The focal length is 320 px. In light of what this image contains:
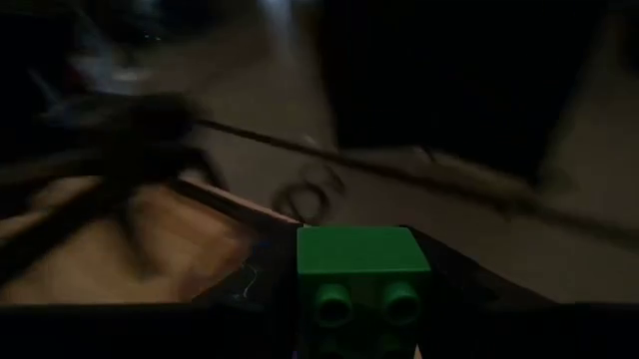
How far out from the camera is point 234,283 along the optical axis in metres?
0.065

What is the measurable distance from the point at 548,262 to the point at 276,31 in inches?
140.11

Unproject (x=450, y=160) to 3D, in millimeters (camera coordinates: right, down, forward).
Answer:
(688, -118, 1740)

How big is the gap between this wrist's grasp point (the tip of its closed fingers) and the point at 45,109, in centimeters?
17.3

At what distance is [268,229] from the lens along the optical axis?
486 millimetres

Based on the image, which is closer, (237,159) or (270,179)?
(270,179)

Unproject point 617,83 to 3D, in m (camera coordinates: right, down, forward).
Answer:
(1.861, -0.624, 2.027)

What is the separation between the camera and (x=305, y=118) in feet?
7.508

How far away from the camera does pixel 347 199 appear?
5.424 ft

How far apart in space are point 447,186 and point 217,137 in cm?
157.3

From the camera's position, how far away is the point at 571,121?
1826 mm

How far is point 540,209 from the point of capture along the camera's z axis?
1.420 meters

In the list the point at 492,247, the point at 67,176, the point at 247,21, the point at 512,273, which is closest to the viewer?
the point at 67,176

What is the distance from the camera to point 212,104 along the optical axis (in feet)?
8.756

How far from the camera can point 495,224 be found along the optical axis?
140.1cm

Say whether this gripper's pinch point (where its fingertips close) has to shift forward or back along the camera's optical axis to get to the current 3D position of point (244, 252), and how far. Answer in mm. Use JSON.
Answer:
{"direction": "forward", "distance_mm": 367}

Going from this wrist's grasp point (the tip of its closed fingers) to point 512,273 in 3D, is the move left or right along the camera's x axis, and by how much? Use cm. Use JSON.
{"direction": "right", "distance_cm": 71.1}

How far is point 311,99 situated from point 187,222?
2.057 m

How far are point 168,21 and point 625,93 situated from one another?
14.125ft

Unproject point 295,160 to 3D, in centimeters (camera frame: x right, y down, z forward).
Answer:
(-16.8, -13.2, 196.0)

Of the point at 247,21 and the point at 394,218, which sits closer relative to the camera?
the point at 394,218

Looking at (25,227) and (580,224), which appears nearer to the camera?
(25,227)

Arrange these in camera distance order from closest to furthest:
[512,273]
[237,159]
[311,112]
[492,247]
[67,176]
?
[67,176], [512,273], [492,247], [237,159], [311,112]

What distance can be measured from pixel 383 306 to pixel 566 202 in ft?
5.651

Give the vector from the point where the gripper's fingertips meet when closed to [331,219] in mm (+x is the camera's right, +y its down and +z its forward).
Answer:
(34, 165, 1461)

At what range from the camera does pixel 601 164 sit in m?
1.560

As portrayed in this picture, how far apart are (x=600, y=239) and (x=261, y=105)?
2.183 metres
